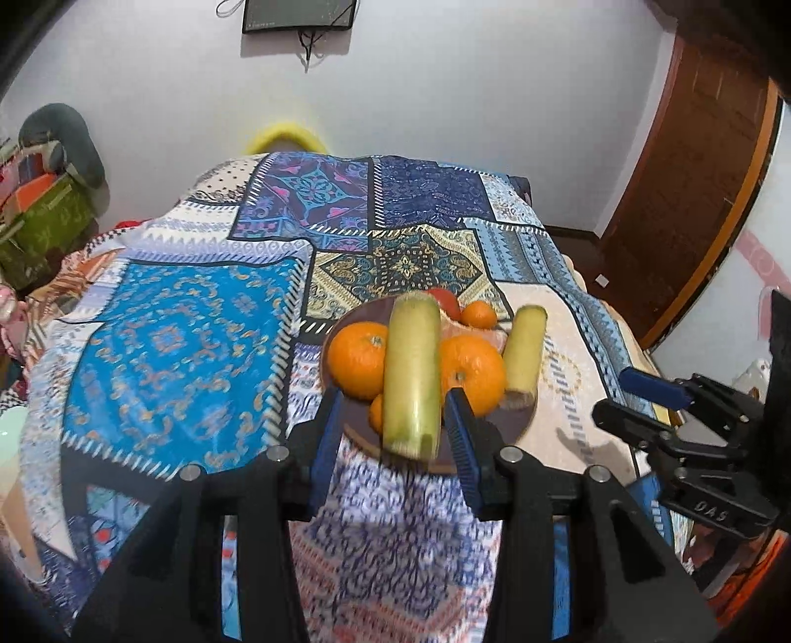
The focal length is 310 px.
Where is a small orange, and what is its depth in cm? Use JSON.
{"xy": [355, 355], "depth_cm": 21.7}
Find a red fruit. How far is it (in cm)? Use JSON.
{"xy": [449, 298], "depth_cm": 29.0}
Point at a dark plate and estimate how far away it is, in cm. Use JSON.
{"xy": [512, 423], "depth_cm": 22.8}
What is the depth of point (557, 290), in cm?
39.5
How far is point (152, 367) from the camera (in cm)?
19.8
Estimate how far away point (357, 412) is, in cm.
22.3
